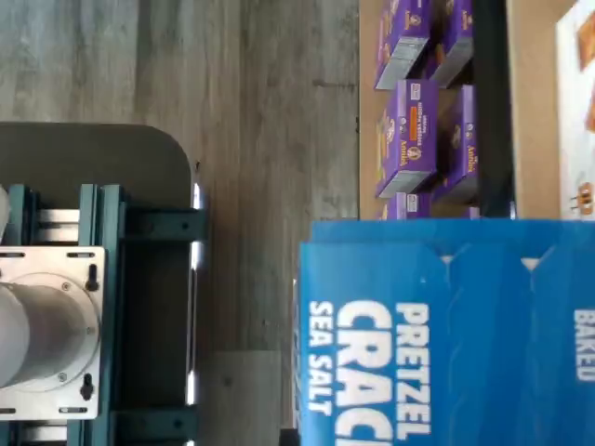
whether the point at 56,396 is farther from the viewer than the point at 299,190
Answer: No
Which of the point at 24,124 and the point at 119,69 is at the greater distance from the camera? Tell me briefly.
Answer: The point at 119,69 is further.
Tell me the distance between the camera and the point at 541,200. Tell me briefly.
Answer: Depth: 34 centimeters.
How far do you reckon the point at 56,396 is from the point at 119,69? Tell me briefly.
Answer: Just about 69 centimeters.
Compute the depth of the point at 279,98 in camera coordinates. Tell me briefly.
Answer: Roughly 109 centimeters from the viewpoint.
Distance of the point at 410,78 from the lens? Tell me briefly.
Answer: The camera is 103 centimeters from the point at 410,78.
